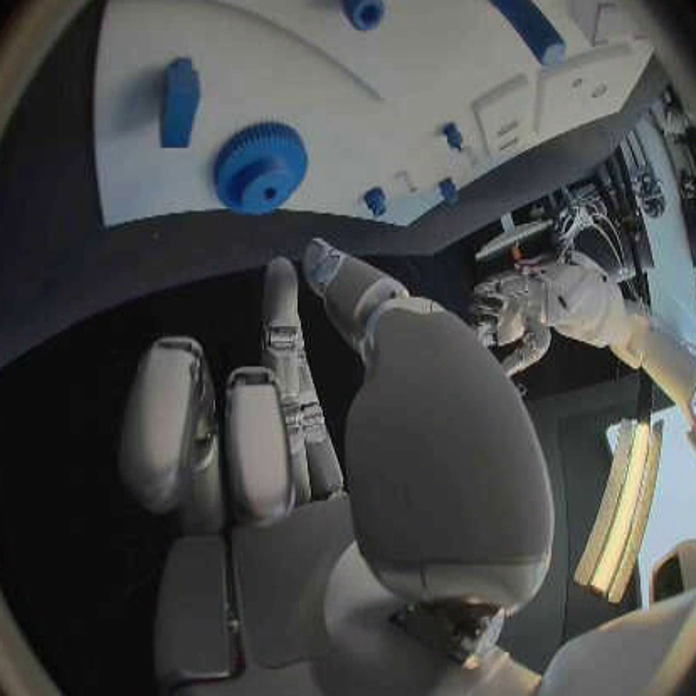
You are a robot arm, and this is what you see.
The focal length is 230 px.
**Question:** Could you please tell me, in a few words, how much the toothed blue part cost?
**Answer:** Sorry, the photo can't show that.

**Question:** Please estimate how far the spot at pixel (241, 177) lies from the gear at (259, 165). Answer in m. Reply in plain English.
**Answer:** The straight-line distance between the spot at pixel (241, 177) and the gear at (259, 165) is 0.012 metres.

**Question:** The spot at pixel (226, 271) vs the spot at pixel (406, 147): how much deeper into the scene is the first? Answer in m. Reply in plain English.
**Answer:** The front-to-back separation from the spot at pixel (406, 147) back to the spot at pixel (226, 271) is 0.075 metres.

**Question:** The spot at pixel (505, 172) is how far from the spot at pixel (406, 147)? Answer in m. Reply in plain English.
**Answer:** From the spot at pixel (406, 147) to the spot at pixel (505, 172) it is 0.241 metres.

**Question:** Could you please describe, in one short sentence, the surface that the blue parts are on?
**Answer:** They are on a pale, smooth panel with shallow recesses and raised outlines.

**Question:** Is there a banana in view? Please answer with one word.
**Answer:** No

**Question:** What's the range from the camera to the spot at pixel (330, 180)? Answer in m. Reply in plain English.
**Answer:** Looking through the camera, the spot at pixel (330, 180) is about 0.183 metres away.

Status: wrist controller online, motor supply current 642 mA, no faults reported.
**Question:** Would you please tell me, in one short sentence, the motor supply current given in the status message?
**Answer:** The motor supply current is 642 mA.

